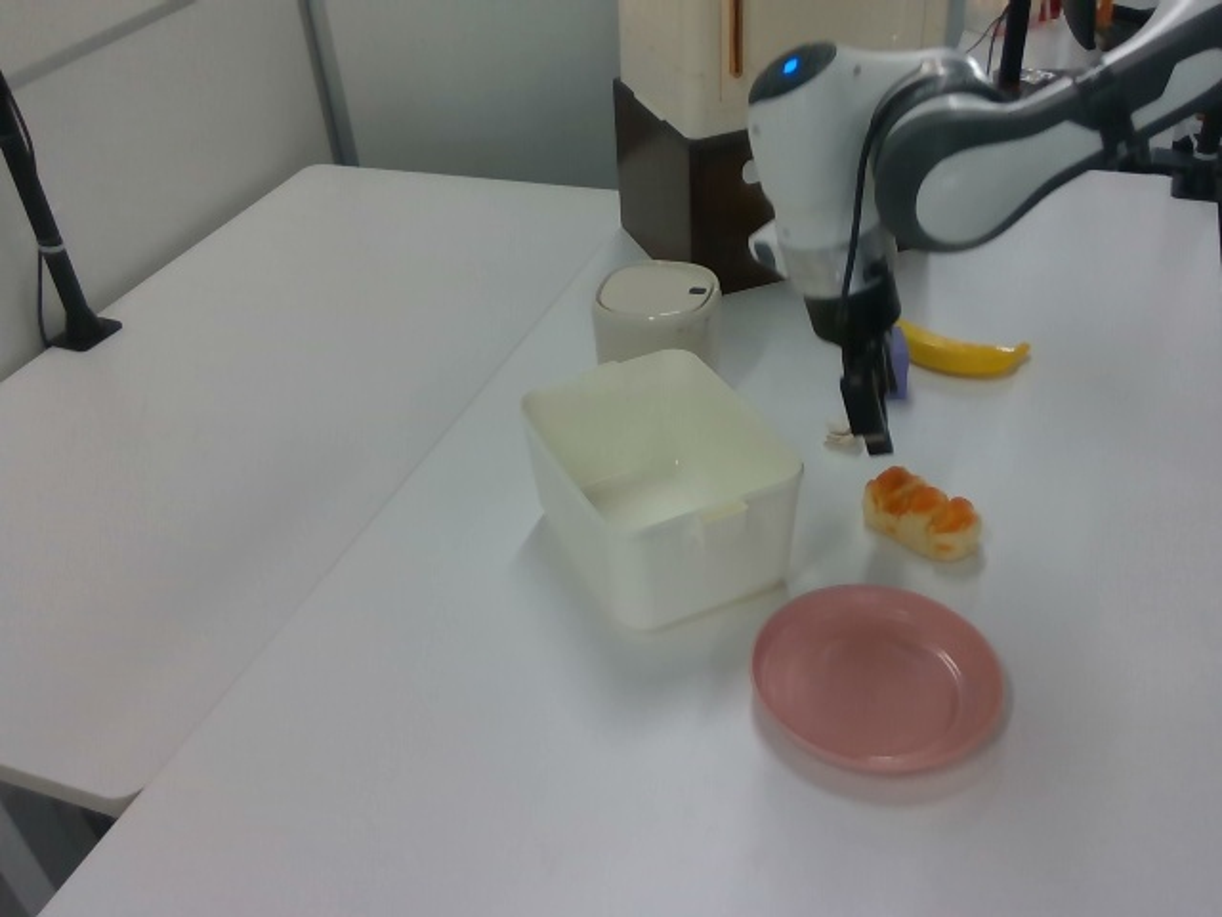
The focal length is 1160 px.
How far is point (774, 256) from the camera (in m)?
0.96
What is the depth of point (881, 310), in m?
0.94
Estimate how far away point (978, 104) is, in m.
0.78
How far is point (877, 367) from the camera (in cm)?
98.1
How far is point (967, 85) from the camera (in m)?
0.80
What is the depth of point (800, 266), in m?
0.92
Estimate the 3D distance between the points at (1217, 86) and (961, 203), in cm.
17.4
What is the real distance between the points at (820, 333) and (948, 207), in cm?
21.7
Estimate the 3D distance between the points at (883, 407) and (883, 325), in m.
0.07
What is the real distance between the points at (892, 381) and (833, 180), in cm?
27.1
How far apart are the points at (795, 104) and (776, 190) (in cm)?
7.2
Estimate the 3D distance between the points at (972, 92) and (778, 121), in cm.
13.3
